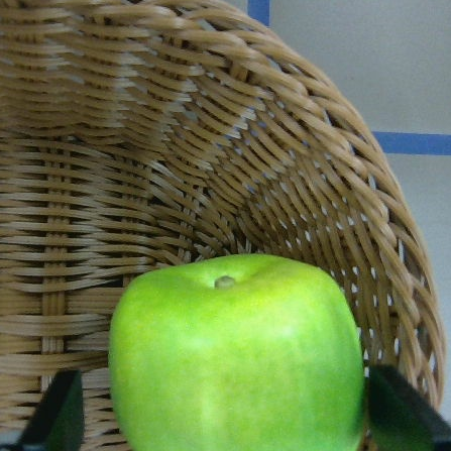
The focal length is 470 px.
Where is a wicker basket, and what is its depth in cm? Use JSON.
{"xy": [79, 128], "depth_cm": 18.6}
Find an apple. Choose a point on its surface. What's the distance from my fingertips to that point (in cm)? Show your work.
Where the fingertips would meet: pixel (223, 381), depth ≈ 16.0 cm
Apple: pixel (236, 355), depth ≈ 12.8 cm
Forward = object depth − fingertip depth = 12.8 − 16.0 = -3.2 cm
Right of the fingertips ≈ 0.1 cm
Down from the fingertips ≈ -1.9 cm
Straight-line distance = √(forward² + right² + down²) = √((-3.2)² + 0.1² + (-1.9)²) = 3.7 cm
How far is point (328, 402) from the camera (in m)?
0.133
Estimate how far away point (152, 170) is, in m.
0.198
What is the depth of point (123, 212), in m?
0.192
